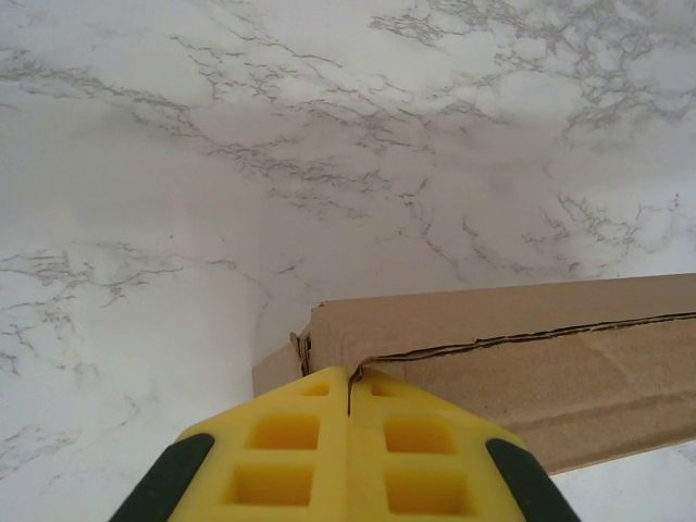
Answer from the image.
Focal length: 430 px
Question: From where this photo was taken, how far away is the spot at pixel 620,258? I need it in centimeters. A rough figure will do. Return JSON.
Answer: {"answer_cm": 37}

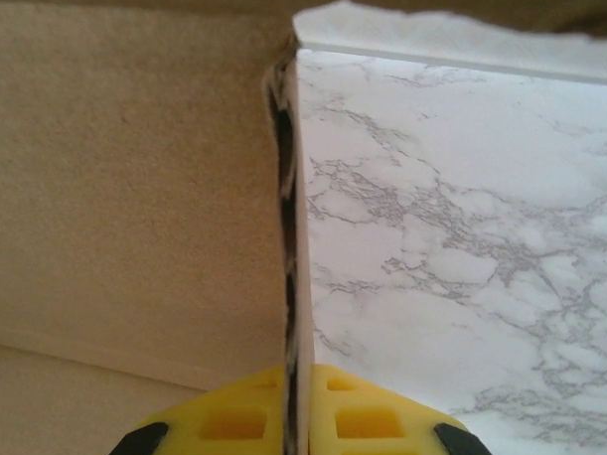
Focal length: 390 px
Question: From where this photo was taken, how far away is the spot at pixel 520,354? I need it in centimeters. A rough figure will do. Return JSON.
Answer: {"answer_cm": 21}

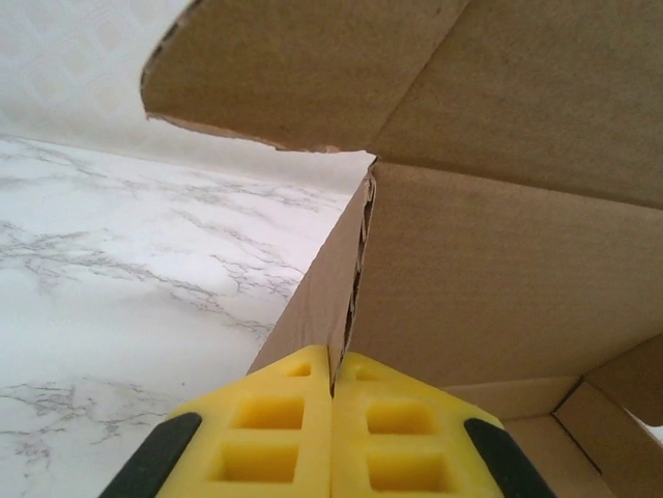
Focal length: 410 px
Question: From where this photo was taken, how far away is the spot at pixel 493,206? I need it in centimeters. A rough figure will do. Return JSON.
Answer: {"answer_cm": 11}

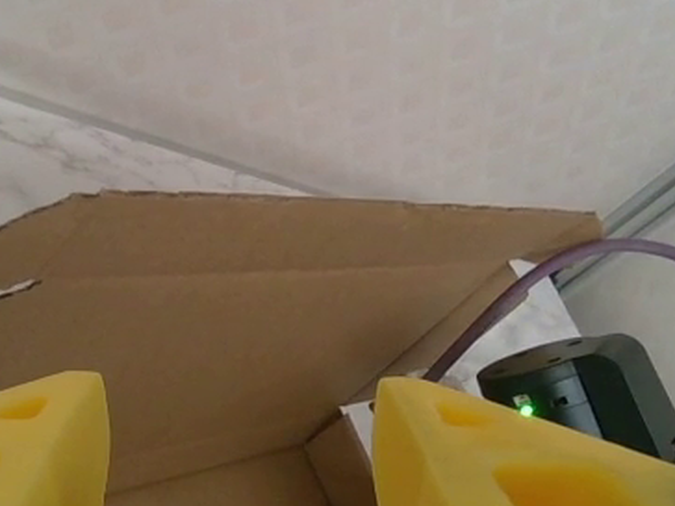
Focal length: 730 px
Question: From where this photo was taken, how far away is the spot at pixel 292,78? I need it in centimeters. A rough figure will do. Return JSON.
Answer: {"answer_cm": 64}

